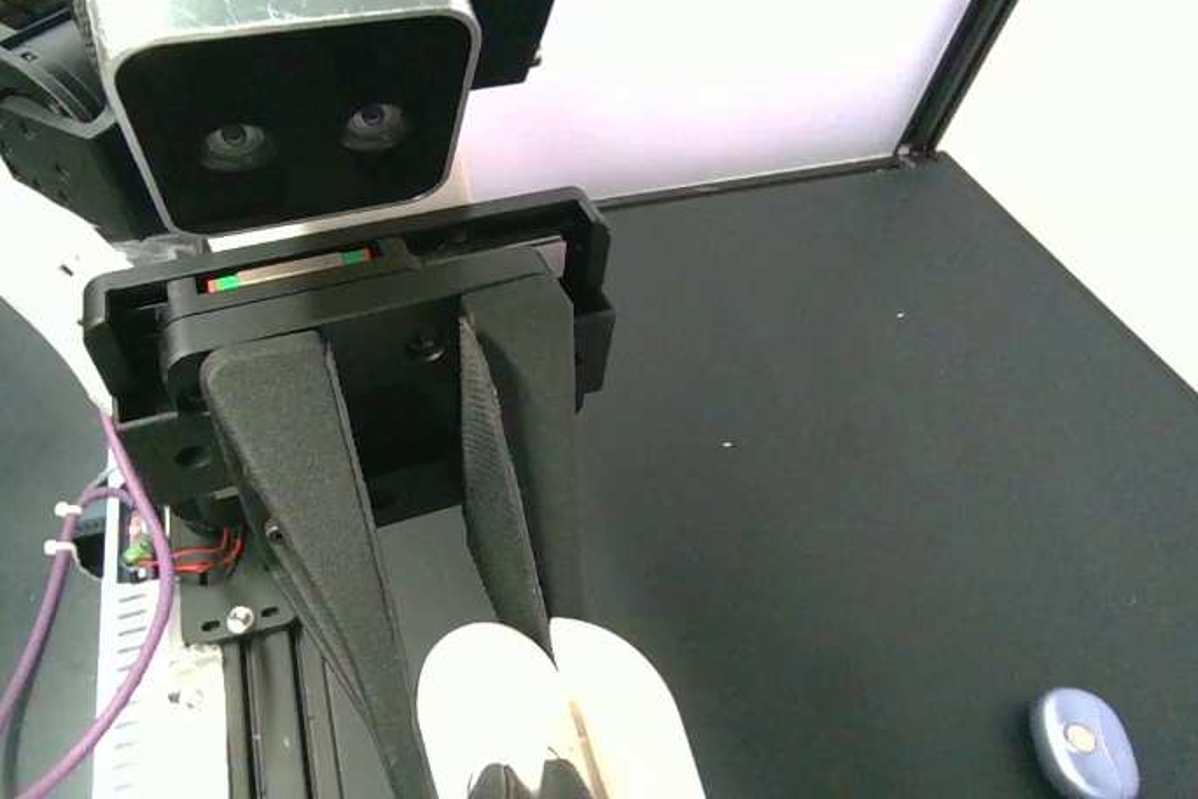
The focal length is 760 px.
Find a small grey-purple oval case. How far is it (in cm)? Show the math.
Position in the image: (1086, 756)
Edges: (1036, 743), (1130, 743)
Size in pixels = 1130 - 1036 = 94 px
Real size ≈ 4.9 cm
Depth = focal length * real size / size in pixels = 760 * 4.9 / 94 = 39.6 cm
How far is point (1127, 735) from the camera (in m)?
0.444
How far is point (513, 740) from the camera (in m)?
0.112
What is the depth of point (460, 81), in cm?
10.7
